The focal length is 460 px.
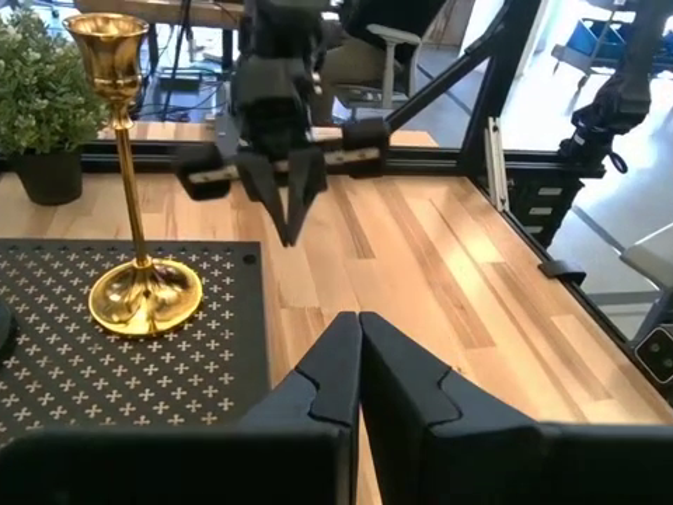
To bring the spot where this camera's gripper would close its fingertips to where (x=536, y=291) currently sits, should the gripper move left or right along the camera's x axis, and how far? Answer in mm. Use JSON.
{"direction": "right", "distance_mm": 252}

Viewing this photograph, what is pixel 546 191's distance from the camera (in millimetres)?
894

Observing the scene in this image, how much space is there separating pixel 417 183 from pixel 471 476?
773 mm

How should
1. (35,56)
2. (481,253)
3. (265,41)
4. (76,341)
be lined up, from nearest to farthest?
(76,341)
(265,41)
(35,56)
(481,253)

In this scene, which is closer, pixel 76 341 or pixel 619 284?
pixel 76 341

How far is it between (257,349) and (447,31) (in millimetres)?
4487

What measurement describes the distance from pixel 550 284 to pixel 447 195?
0.773ft

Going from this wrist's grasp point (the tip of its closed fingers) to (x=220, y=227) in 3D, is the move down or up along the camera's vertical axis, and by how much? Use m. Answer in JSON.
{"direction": "up", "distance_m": 0.054}

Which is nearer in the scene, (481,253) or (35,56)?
(35,56)

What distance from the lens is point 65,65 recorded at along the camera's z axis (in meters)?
0.500

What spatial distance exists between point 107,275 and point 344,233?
1.255ft

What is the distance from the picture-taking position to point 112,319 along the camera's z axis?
0.276 m

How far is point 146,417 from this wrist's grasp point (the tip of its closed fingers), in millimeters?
176

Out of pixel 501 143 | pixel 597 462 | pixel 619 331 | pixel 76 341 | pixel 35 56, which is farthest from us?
pixel 501 143

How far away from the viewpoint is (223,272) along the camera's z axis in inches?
13.02

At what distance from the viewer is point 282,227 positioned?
0.394 meters

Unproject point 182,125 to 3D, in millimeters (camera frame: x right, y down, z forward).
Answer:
(-291, -240, 850)

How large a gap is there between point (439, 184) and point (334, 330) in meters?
0.742

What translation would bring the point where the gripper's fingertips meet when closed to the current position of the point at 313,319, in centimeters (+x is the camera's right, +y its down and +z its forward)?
(-3.2, 5.3, 38.9)

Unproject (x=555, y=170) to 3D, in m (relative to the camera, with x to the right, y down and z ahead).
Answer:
(0.415, -0.155, 0.874)

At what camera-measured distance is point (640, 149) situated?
371.1cm

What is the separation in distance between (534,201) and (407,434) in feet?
3.036

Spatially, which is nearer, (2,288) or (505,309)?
(2,288)

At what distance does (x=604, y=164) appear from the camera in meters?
0.944

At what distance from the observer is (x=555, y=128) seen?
3067 mm

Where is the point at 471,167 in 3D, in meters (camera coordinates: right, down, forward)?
(0.241, -0.152, 0.823)

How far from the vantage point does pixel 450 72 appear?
71.5cm
